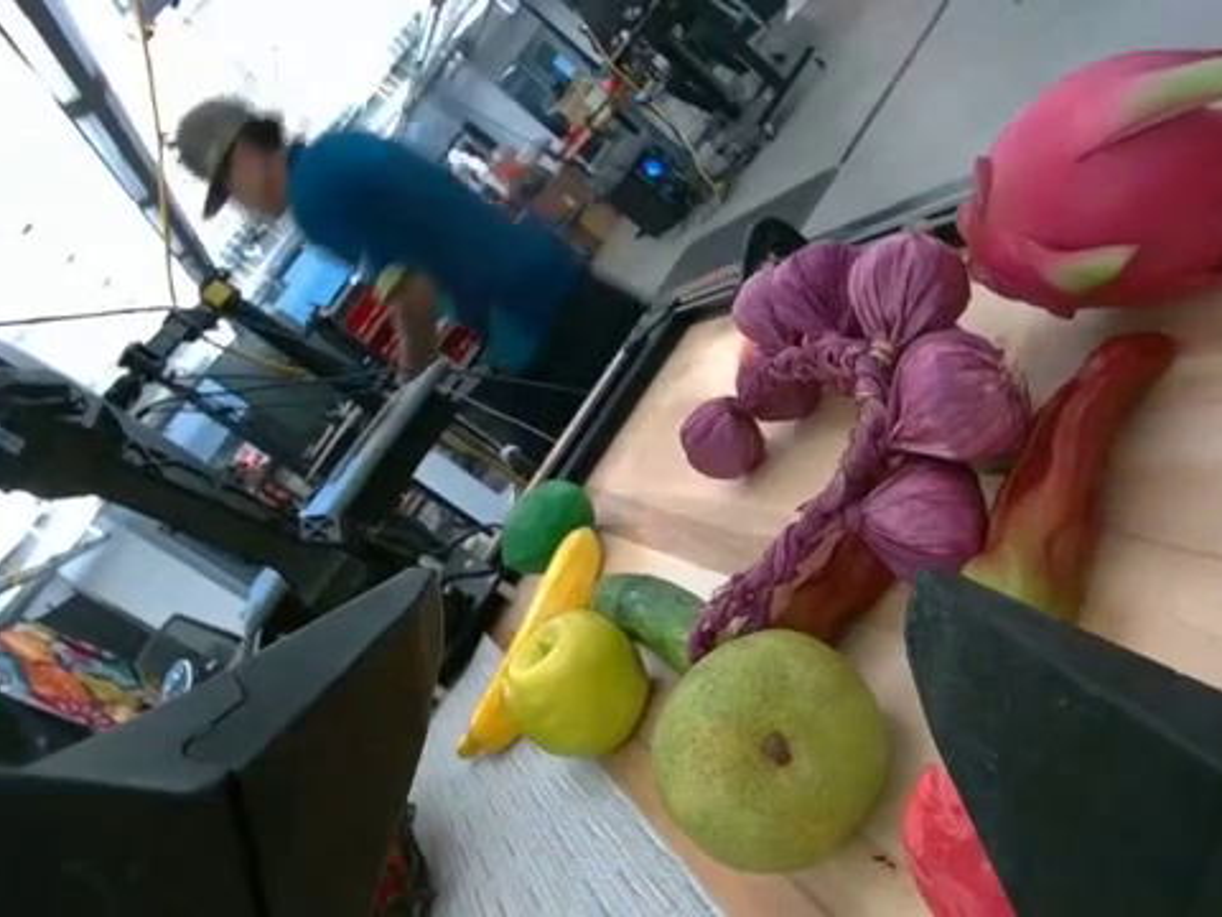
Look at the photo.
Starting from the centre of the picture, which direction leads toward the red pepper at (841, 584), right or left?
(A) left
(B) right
B
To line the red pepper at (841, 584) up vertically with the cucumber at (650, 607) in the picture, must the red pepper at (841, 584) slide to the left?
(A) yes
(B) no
A
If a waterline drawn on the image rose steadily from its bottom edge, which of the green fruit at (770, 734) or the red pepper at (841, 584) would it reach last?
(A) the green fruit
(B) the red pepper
B
